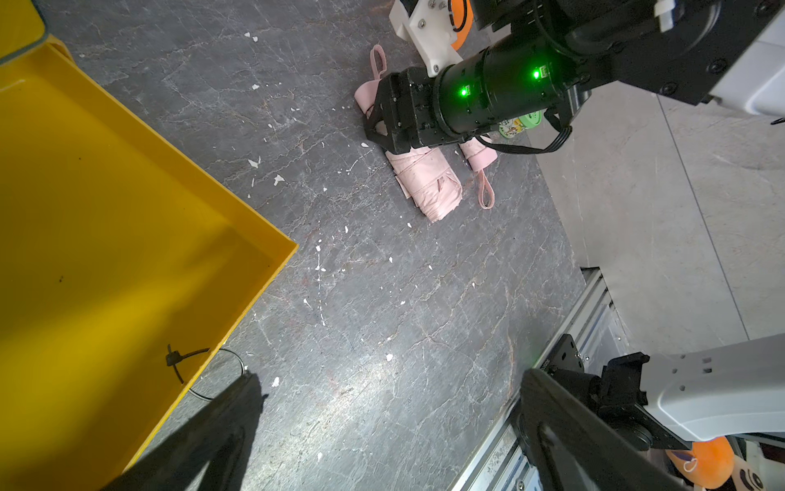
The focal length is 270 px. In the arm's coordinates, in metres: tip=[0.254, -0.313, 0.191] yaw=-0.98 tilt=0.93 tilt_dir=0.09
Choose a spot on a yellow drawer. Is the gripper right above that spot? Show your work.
Yellow drawer: at (127, 191)
Going straight down, the gripper lands at: (280, 354)
Gap right in the picture ≈ -0.121 m
Gap up in the picture ≈ 0.107 m
Picture right, in the arm's axes = (cos(yaw), sin(yaw)) = (cos(-0.98), sin(-0.98)) = (0.557, -0.830)
Picture up, in the arm's axes = (-sin(yaw), cos(yaw)) = (0.830, 0.557)
Move = gap right * picture right + gap up * picture up = -0.121 * (0.557, -0.830) + 0.107 * (0.830, 0.557) = (0.021, 0.160) m
Target = tip + move = (0.254, -0.313) + (0.021, 0.160) = (0.275, -0.153) m
Length of the move = sqrt(0.021^2 + 0.160^2) = 0.161 m
Lined up (within 0.02 m)? 0.161 >= 0.02, so no
